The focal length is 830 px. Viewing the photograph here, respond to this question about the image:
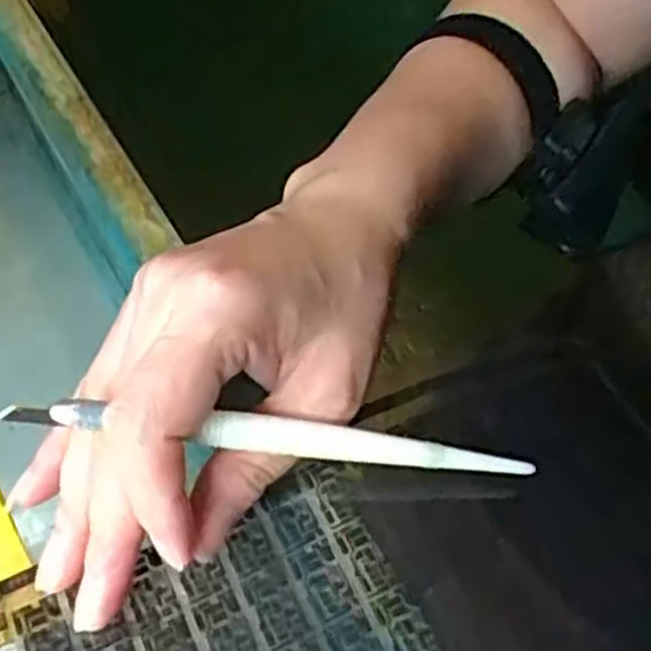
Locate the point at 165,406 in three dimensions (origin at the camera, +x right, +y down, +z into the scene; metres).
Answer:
(-0.040, 0.020, 0.207)

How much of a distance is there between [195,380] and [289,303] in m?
0.03

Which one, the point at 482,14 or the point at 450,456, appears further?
the point at 482,14

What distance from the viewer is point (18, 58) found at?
0.36m

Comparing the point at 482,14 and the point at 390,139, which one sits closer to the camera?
the point at 390,139

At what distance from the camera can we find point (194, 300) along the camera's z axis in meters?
0.22

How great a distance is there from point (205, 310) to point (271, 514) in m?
0.07

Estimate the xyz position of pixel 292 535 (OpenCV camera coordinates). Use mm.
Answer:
(-10, 61, 245)

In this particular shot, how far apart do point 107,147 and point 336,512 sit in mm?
173

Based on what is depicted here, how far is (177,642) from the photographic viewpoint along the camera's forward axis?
0.755ft

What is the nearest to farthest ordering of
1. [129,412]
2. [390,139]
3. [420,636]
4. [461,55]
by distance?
[129,412] → [420,636] → [390,139] → [461,55]

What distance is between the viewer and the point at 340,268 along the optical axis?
0.25 meters

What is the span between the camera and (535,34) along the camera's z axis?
350 millimetres

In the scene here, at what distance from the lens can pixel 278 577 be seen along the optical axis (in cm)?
23.9

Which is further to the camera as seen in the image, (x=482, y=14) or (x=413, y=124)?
(x=482, y=14)

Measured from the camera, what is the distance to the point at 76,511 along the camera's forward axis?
23.7cm

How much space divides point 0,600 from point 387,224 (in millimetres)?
160

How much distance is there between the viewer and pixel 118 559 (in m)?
0.23

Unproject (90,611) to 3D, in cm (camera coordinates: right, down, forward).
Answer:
(-6.3, 7.6, 22.6)

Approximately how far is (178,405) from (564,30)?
9.77 inches

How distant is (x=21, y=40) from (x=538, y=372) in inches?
11.62

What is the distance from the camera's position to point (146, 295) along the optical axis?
0.23m

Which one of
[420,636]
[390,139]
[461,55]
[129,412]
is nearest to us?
[129,412]
